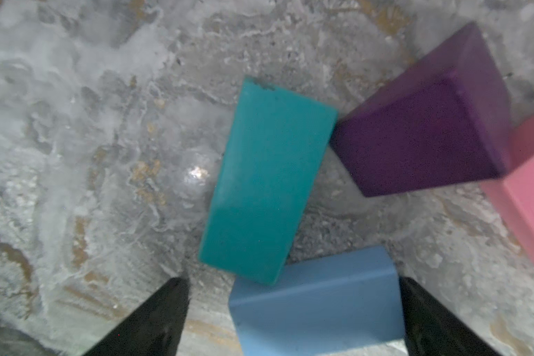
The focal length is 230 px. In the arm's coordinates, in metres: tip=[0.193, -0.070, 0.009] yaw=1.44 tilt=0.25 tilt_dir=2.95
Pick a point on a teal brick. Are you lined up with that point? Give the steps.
Teal brick: at (282, 124)
Where the gripper would land: (292, 291)
Offset right in the picture: about -0.002 m
Offset up in the picture: about 0.064 m
Picture right, in the arm's axes = (cos(yaw), sin(yaw)) = (cos(1.44), sin(1.44)) = (0.130, 0.991)
Picture up, in the arm's axes = (-sin(yaw), cos(yaw)) = (-0.991, 0.130)
Move = offset right * picture right + offset up * picture up = -0.002 * (0.130, 0.991) + 0.064 * (-0.991, 0.130) = (-0.064, 0.006) m
Goal = tip + move = (0.193, -0.070) + (-0.064, 0.006) = (0.129, -0.064) m
Length of the move = sqrt((-0.064)^2 + 0.006^2) = 0.064 m
Lined up (within 0.02 m)? 0.064 >= 0.02, so no
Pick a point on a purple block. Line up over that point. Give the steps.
Purple block: at (427, 134)
Where the gripper would land: (292, 291)
Offset right in the picture: about 0.036 m
Offset up in the picture: about 0.062 m
Picture right, in the arm's axes = (cos(yaw), sin(yaw)) = (cos(1.44), sin(1.44)) = (0.130, 0.991)
Picture up, in the arm's axes = (-sin(yaw), cos(yaw)) = (-0.991, 0.130)
Move = offset right * picture right + offset up * picture up = 0.036 * (0.130, 0.991) + 0.062 * (-0.991, 0.130) = (-0.057, 0.044) m
Goal = tip + move = (0.193, -0.070) + (-0.057, 0.044) = (0.136, -0.026) m
Length of the move = sqrt((-0.057)^2 + 0.044^2) = 0.072 m
Lined up before the move (within 0.02 m)? 0.072 >= 0.02, so no
